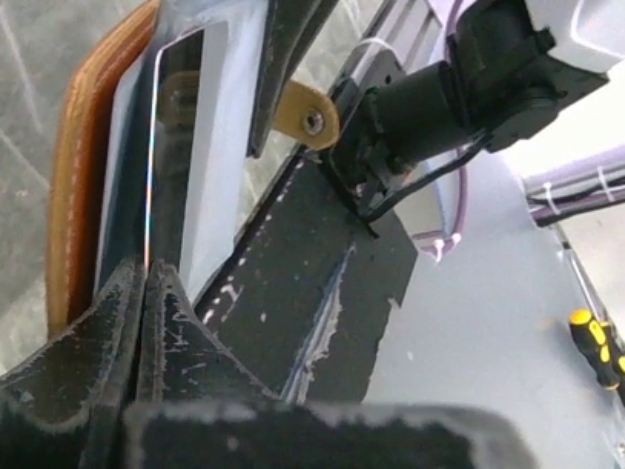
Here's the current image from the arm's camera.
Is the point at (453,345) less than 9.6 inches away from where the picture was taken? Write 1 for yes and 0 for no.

0

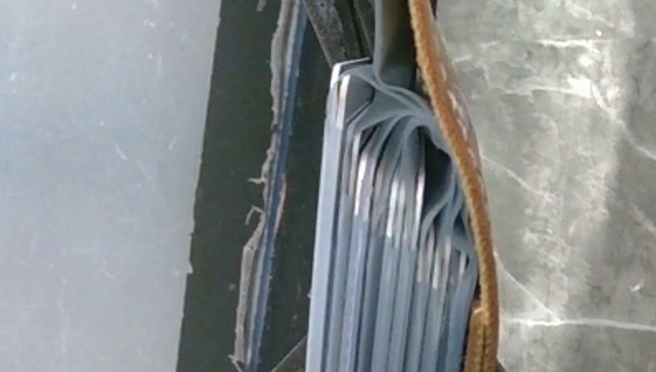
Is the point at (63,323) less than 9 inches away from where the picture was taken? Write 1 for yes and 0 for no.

0

